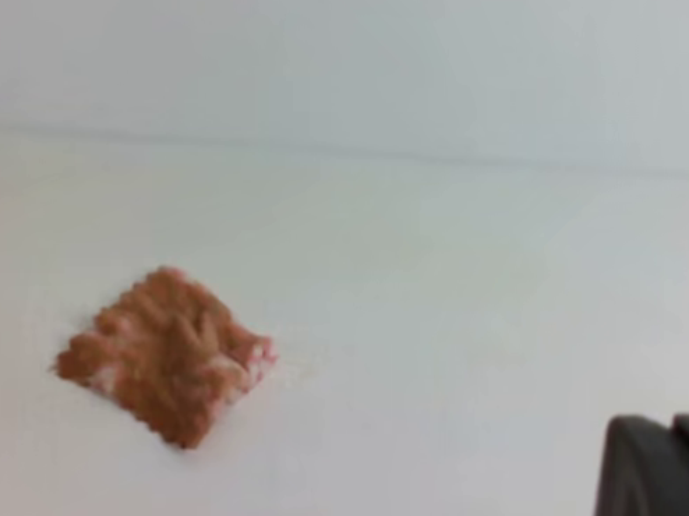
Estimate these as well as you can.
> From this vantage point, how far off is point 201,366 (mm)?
I'd estimate 415 mm.
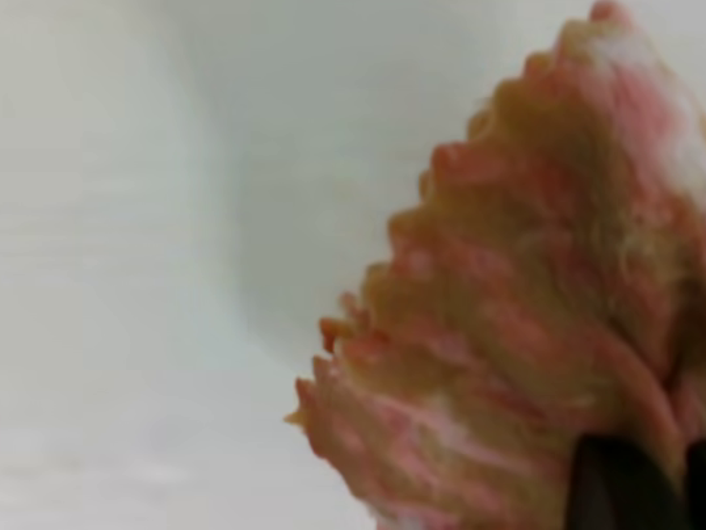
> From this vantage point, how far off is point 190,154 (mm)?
I'd estimate 177 mm.
